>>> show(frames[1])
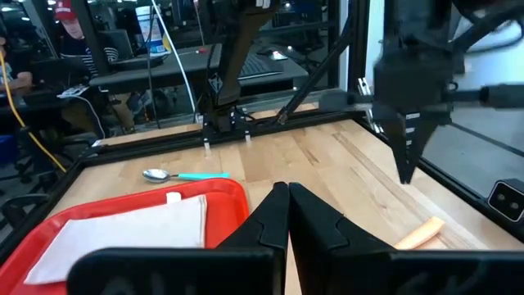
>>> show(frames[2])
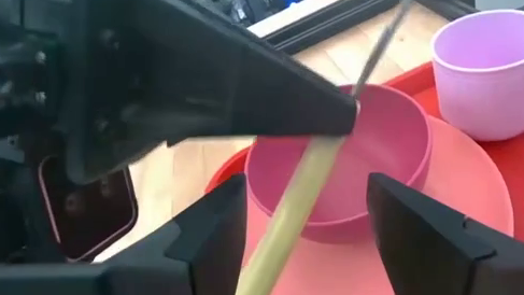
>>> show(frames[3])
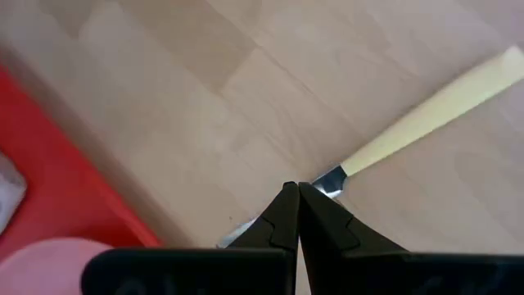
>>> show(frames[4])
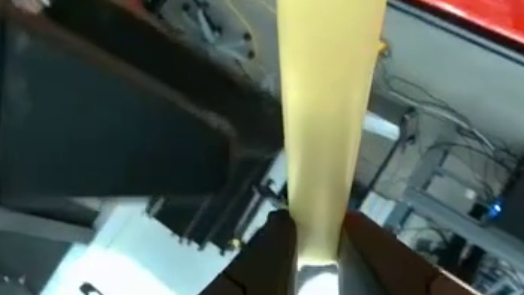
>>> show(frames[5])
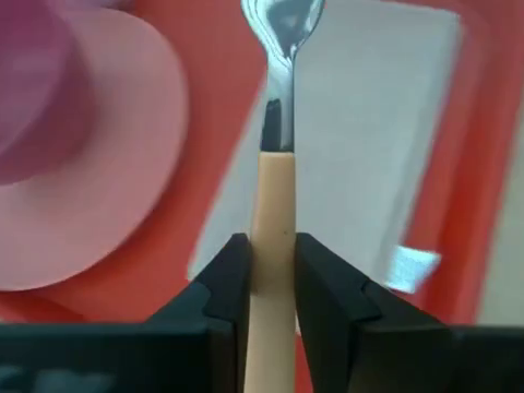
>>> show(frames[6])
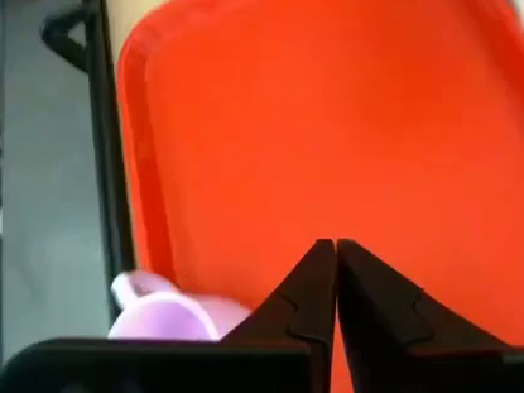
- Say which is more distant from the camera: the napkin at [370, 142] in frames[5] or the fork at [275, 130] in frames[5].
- The napkin.
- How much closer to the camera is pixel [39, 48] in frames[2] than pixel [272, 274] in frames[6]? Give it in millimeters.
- 243 mm.
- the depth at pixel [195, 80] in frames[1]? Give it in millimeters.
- 938 mm.
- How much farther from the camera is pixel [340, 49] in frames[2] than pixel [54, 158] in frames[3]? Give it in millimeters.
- 300 mm.
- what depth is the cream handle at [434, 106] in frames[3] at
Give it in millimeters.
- 155 mm.
